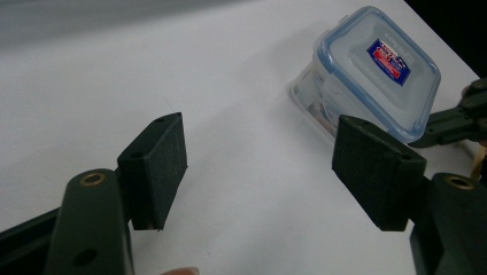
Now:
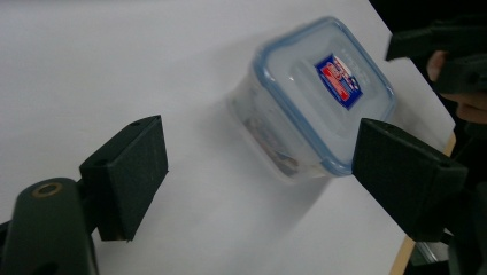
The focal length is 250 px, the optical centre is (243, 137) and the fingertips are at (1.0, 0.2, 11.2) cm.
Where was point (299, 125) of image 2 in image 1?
[365, 101]
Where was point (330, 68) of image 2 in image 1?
[379, 51]
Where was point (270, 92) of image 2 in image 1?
[337, 76]
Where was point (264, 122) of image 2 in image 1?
[330, 104]
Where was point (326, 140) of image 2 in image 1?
[389, 112]
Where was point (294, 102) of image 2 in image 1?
[358, 83]
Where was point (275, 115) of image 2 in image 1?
[342, 95]
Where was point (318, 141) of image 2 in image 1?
[383, 113]
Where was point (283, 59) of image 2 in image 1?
[341, 47]
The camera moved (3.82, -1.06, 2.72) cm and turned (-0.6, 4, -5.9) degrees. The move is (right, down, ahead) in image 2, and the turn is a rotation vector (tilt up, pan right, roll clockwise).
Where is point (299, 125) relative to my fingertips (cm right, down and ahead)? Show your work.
In image 1: (365, 101)
Lens distortion: small
Corrected for the turn = (365, 101) rotated by (0.6, -4, 5.9) degrees = (347, 111)
Shift in x = 347 - 299 = 48 px
Pixels from centre = 347 - 243 = 104 px
Depth = (focal length * move right - pixels from centre * move ahead) / shift = (250 * 3.82 - 104 * 2.72) / 48 = (955 - 282.88) / 48 = 672.12 / 48 = 14.0 cm
Right of the camera = (x - centre x) * depth / focal length = (299 - 243) * 14.0 / 250 = 3.1 cm
Down from the camera = (y - centre y) * depth / focal length = (125 - 137) * 14.0 / 250 = -0.7 cm
From the fingertips = (right, down, depth) - fingertips = (3.1, -0.7, 14.0) - (1.0, 0.2, 11.2) = (2.1, -0.9, 2.8) cm
Between the fingers? no
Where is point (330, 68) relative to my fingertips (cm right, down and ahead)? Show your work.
In image 1: (379, 51)
Lens distortion: small
Corrected for the turn = (379, 51) rotated by (0.6, -4, 5.9) degrees = (365, 64)
Shift in x = 365 - 330 = 35 px
Pixels from centre = 365 - 243 = 122 px
Depth = (focal length * move right - pixels from centre * move ahead) / shift = (250 * 3.82 - 122 * 2.72) / 35 = (955 - 331.84) / 35 = 623.16 / 35 = 17.8 cm
Right of the camera = (x - centre x) * depth / focal length = (330 - 243) * 17.8 / 250 = 6.2 cm
Down from the camera = (y - centre y) * depth / focal length = (68 - 137) * 17.8 / 250 = -4.9 cm
From the fingertips = (right, down, depth) - fingertips = (6.2, -4.9, 17.8) - (1.0, 0.2, 11.2) = (5.2, -5.1, 6.6) cm
Between the fingers? no
